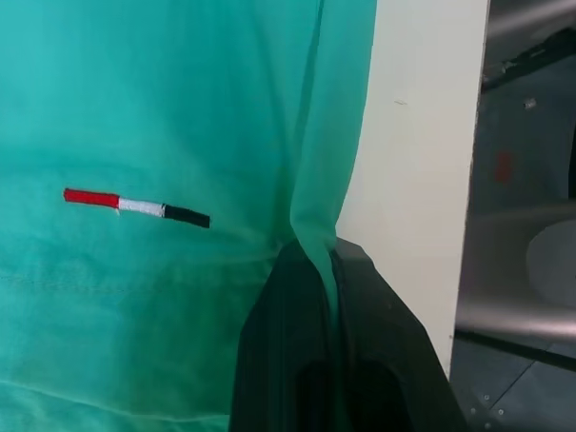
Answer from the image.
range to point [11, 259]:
0.092m.
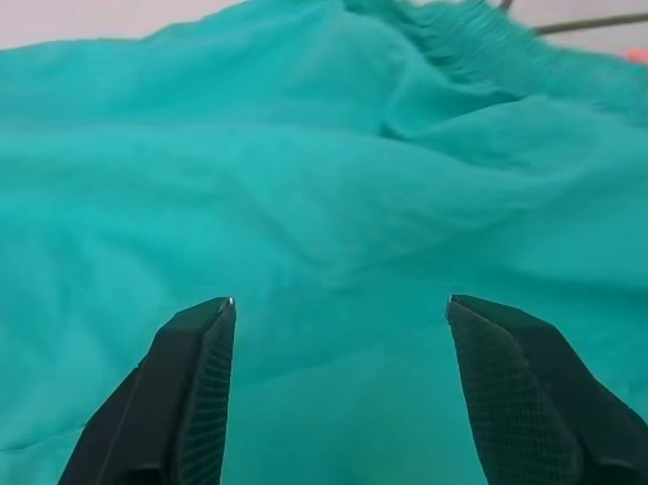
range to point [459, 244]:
0.164m.
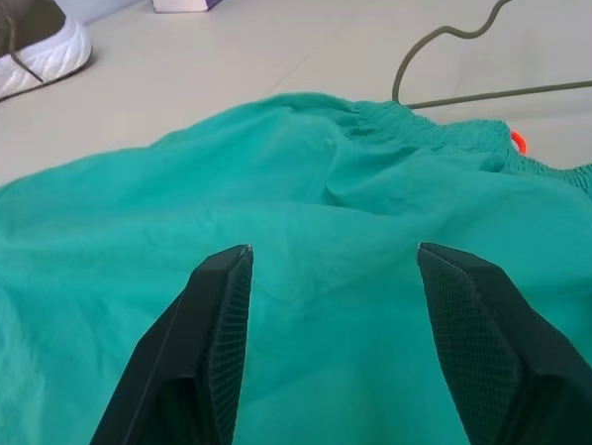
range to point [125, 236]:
0.217m.
